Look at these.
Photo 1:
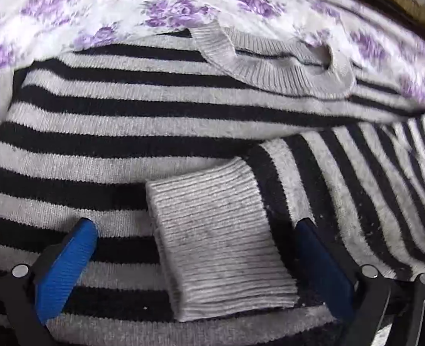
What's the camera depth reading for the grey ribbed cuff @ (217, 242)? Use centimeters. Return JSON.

{"value_cm": 9.6}

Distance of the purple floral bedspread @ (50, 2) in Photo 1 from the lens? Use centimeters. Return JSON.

{"value_cm": 17.2}

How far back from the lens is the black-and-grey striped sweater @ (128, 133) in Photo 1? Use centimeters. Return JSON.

{"value_cm": 12.1}

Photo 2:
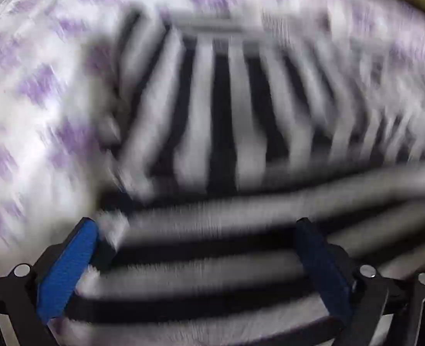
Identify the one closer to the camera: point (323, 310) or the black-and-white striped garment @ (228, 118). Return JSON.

{"value": "point (323, 310)"}

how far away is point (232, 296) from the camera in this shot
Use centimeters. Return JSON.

{"value_cm": 9.5}

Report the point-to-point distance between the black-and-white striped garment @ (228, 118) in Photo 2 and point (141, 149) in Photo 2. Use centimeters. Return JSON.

{"value_cm": 5.3}

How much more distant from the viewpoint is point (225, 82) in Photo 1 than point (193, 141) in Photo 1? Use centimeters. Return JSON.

{"value_cm": 3.0}

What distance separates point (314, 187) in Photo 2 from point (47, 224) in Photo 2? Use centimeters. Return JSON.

{"value_cm": 14.8}

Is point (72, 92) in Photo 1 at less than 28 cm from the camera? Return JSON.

{"value": true}

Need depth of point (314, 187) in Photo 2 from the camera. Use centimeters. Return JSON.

{"value_cm": 11.9}

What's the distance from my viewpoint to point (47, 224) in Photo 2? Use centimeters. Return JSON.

{"value_cm": 10.7}

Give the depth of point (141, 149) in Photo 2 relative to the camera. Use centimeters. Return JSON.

{"value_cm": 11.2}

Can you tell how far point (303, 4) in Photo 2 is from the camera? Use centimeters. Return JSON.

{"value_cm": 26.2}

